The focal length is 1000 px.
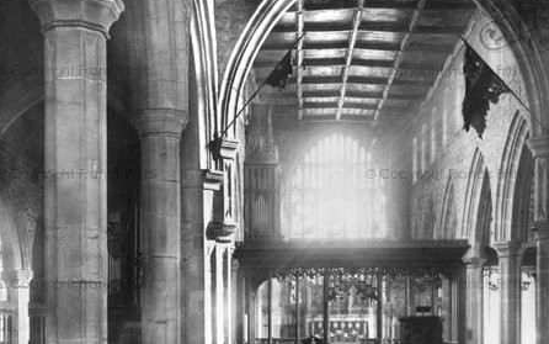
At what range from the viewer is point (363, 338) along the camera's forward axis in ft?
130

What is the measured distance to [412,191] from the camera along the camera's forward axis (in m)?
42.7

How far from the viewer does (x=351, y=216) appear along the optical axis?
144ft

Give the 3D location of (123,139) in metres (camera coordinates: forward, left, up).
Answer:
(24.22, 3.65, 0.77)

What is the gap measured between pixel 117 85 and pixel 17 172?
6.06 metres

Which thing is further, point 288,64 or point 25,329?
point 25,329

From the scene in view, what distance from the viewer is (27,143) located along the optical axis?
942 inches

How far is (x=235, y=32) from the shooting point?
19.9 metres

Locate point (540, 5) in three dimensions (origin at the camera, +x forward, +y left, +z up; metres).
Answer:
(20.54, -5.48, 3.42)

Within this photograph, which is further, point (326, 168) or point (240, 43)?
point (326, 168)

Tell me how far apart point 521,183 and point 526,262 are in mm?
4248

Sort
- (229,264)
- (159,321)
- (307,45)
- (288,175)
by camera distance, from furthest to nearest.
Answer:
1. (288,175)
2. (307,45)
3. (229,264)
4. (159,321)

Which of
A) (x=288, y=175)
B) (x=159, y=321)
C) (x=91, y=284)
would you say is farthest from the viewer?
(x=288, y=175)

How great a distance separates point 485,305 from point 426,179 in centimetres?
546

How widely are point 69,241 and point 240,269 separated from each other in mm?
21163

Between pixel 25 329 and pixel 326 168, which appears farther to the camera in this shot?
pixel 326 168

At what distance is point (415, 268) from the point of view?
2976 cm

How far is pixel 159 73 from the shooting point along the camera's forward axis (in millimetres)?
13572

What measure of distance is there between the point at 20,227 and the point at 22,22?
8.54 meters

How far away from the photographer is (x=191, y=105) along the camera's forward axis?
55.5 ft

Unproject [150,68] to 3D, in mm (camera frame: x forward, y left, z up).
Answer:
(13588, 1679, 1403)

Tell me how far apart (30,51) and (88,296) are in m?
10.9

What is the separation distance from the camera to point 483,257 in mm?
29342
